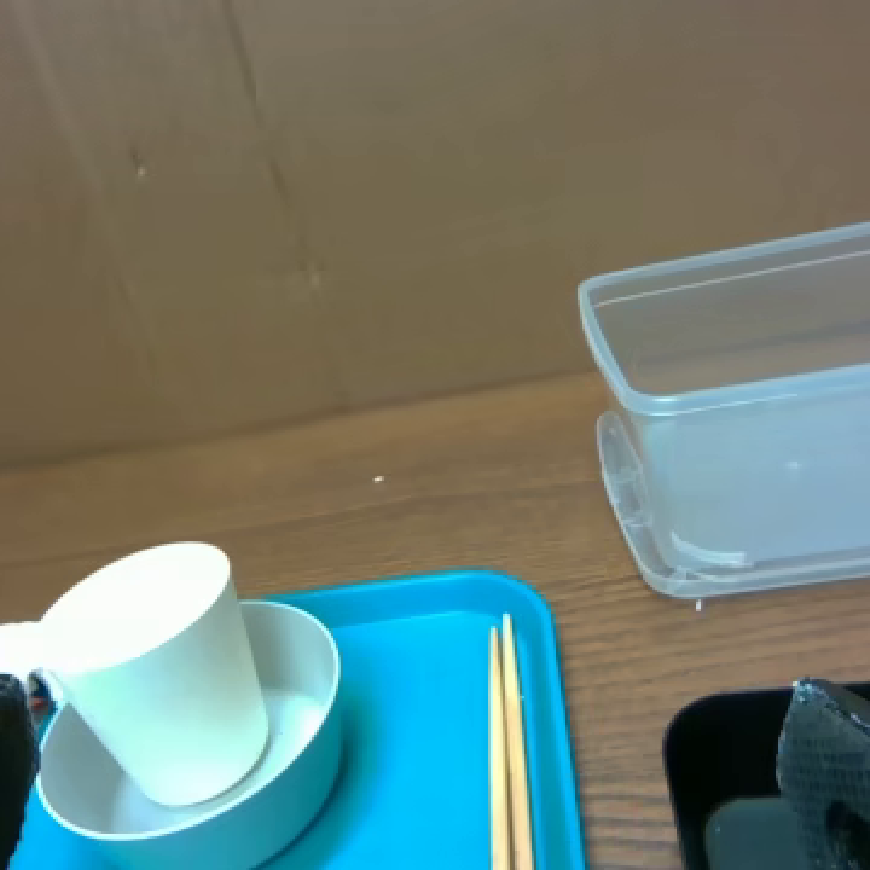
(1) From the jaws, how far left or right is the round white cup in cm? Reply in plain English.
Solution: Roughly 9.4cm to the left for the round white cup.
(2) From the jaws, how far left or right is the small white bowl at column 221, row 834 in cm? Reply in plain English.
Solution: Roughly 6.4cm to the left for the small white bowl.
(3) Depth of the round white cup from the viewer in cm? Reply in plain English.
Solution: That's 28.3cm.
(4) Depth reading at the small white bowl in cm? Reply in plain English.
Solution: It's about 26.8cm away.
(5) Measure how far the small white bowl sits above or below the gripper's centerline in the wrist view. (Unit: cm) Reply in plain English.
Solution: Should be 16.6cm down.
